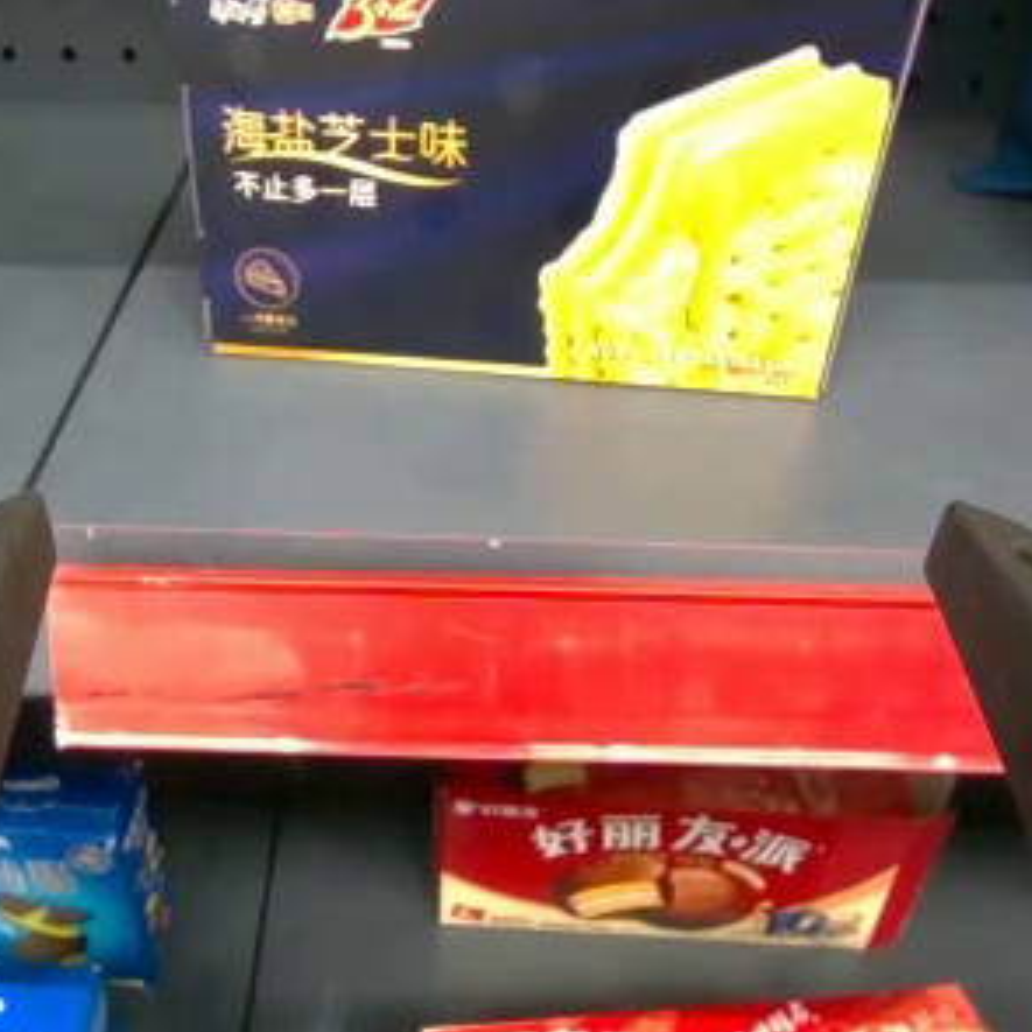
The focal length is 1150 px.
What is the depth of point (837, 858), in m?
0.609
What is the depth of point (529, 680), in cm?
25.7
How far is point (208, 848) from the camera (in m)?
0.665
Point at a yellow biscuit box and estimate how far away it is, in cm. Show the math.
Pixel: (543, 134)
Edge pixels: (194, 169), (879, 169)
Span in the image = 879 - 194 = 685 px
Real span ≈ 18.5 cm
Distance from the camera = focal length * real span / span in the image = 1150 * 18.5 / 685 = 31.1 cm
